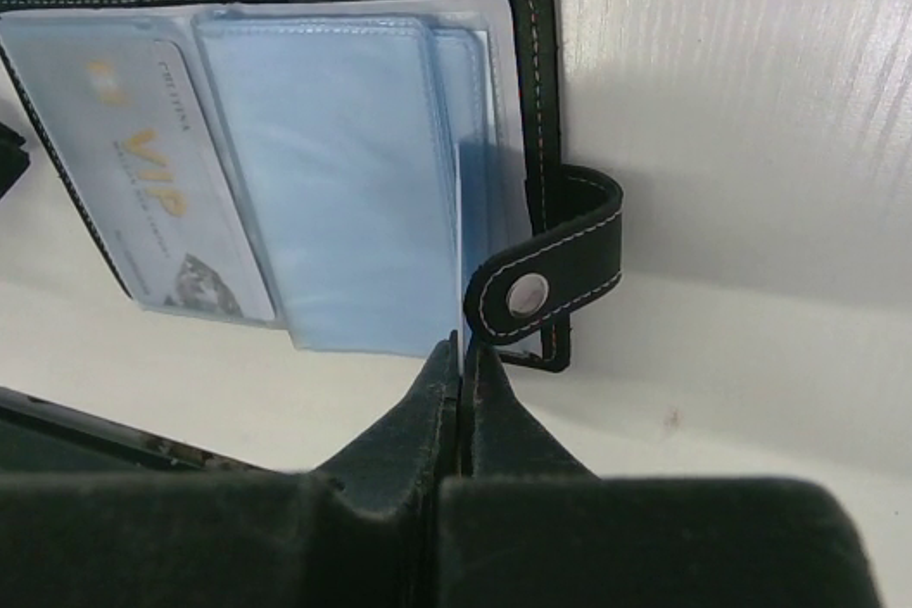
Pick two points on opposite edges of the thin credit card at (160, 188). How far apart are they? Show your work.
True size ≈ 9.1 cm
Opposite edges: (76, 19), (225, 318)
Size in the image = √((225 − 76)² + (318 − 19)²) = 334 px
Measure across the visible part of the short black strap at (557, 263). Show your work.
True size ≈ 4.1 cm
Opposite edges: (493, 342), (619, 189)
Size in the image = √((619 − 493)² + (342 − 189)²) = 198 px
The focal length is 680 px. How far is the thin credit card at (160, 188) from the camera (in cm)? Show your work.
Depth = focal length × true size ÷ size in the image = 680 × 9.1 ÷ 334 = 18.5 cm
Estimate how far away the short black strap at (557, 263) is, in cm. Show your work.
Depth = focal length × true size ÷ size in the image = 680 × 4.1 ÷ 198 = 14.1 cm
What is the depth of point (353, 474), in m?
0.078
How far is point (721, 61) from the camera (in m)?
0.128
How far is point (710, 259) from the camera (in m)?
0.154
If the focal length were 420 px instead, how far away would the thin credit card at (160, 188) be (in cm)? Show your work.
Depth = focal length × true size ÷ size in the image = 420 × 9.1 ÷ 334 = 11.4 cm
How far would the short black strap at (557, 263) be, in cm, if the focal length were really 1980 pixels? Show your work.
Depth = focal length × true size ÷ size in the image = 1980 × 4.1 ÷ 198 = 41.0 cm
